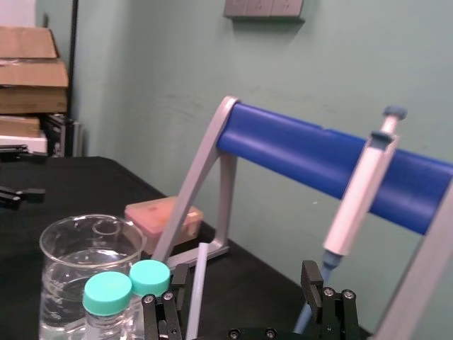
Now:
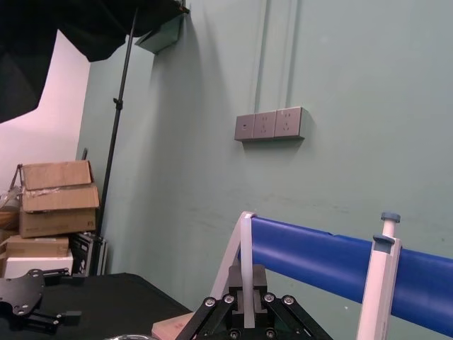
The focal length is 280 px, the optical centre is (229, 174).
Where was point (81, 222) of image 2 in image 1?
[49, 102]
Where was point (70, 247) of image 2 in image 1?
[42, 128]
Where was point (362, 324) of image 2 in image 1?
[339, 219]
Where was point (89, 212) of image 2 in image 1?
[58, 92]
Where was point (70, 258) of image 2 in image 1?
[43, 139]
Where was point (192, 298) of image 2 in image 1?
[169, 184]
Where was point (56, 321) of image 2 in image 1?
[17, 198]
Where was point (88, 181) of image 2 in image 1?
[53, 55]
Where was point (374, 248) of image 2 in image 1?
[369, 145]
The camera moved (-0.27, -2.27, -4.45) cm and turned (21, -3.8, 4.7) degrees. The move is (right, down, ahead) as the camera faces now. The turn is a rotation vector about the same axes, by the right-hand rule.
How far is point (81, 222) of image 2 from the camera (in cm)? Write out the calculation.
Same point in image 1: (49, 102)
Lens distortion: small
Corrected for the turn = (49, 102) rotated by (-21, 3.8, -4.7) degrees = (76, 220)
Parallax in x = 76 - 81 = -5 px, too small to triangulate
Depth: about 174.7 cm
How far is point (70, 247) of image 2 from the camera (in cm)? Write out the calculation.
Same point in image 1: (42, 128)
Lens distortion: small
Corrected for the turn = (42, 128) rotated by (-21, 3.8, -4.7) degrees = (66, 246)
Parallax in x = 66 - 70 = -4 px, too small to triangulate
Depth: about 175.3 cm
